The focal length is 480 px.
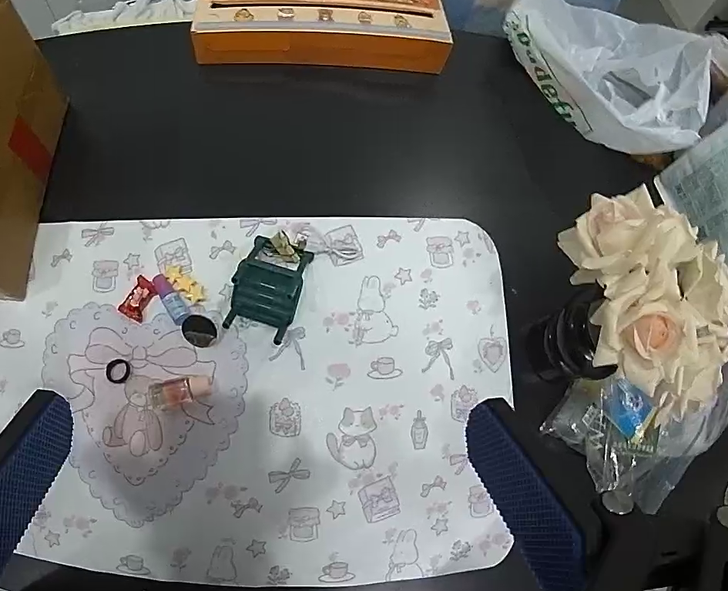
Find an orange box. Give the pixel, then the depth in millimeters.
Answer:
(319, 21), 533 millimeters

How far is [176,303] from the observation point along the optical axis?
46.2 centimetres

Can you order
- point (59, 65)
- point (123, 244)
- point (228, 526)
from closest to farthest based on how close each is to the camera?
point (228, 526) → point (123, 244) → point (59, 65)

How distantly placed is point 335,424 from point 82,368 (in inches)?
10.91

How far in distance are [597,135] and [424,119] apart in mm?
240

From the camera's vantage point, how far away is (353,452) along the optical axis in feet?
1.55

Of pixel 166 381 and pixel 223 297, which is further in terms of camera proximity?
pixel 223 297

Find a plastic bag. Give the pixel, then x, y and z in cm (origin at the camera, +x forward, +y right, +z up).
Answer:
[619,75], at (63.1, 43.4, 33.5)

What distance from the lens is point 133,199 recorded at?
19.75 inches

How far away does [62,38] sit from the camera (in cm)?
55.2

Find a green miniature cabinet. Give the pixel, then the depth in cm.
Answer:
(269,288), 46.5 cm

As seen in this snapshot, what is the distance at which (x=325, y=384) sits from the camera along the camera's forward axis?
0.48m

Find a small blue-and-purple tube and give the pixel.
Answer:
(171,299)

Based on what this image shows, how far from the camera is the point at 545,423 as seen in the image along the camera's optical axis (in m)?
0.51

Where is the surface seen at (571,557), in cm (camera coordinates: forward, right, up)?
(7.4, 4.1, -4.9)

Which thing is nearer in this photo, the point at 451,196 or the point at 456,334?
the point at 456,334

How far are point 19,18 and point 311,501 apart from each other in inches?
24.21

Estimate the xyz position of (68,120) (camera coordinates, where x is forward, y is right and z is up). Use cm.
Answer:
(51.4, -38.8, 23.5)

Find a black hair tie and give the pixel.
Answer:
(119, 370)

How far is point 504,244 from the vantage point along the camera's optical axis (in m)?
0.56

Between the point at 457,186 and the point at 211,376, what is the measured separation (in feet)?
1.20

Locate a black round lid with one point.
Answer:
(200, 330)

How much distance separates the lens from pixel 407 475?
0.47 metres
